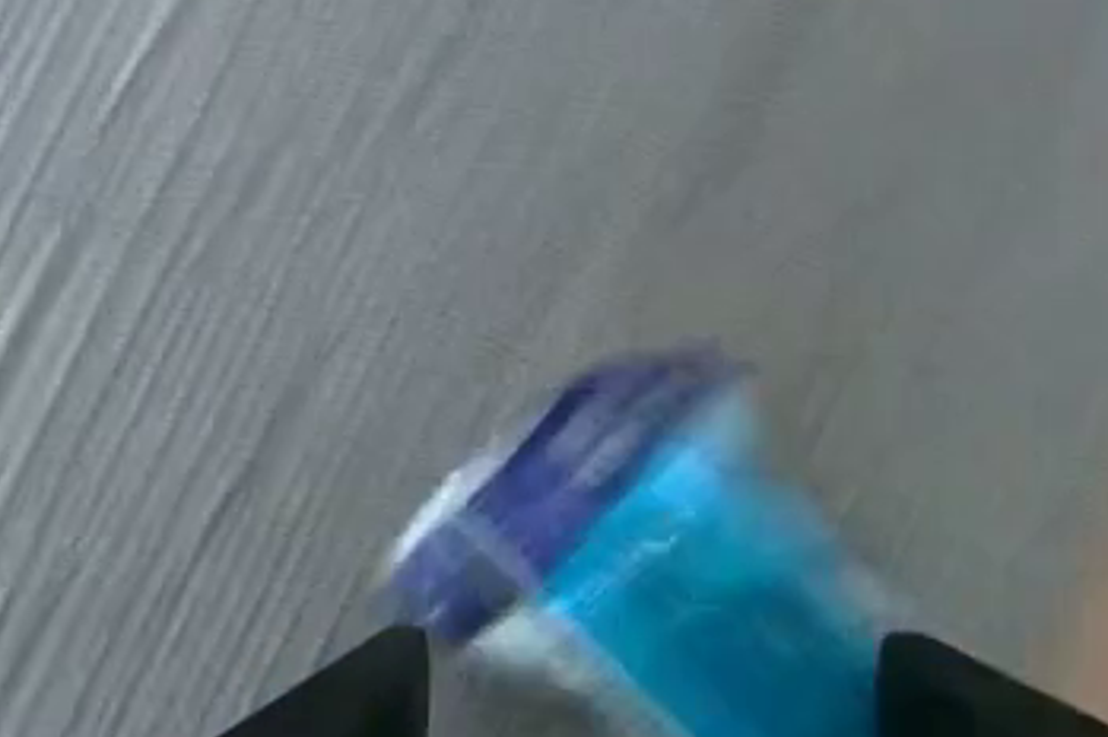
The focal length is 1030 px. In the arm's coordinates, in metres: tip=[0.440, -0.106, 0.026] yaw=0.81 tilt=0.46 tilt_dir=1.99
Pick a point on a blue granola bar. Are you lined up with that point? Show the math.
Blue granola bar: at (680, 643)
Going straight down, the gripper lands at: (669, 687)
Offset right in the image ≈ 0.002 m
Offset up in the image ≈ 0.004 m
Image right, in the arm's axes = (cos(yaw), sin(yaw)) = (cos(0.81), sin(0.81)) = (0.689, 0.724)
Image up, in the arm's axes = (-sin(yaw), cos(yaw)) = (-0.724, 0.689)
Move = offset right × image right + offset up × image up = 0.002 × (0.689, 0.724) + 0.004 × (-0.724, 0.689) = (-0.002, 0.004) m
New position = tip + move = (0.440, -0.106) + (-0.002, 0.004) = (0.438, -0.102) m
Length of the move = √((-0.002)² + 0.004²) = 0.004 m
Lined up (within 0.02 m)? 0.004 < 0.02, so yes
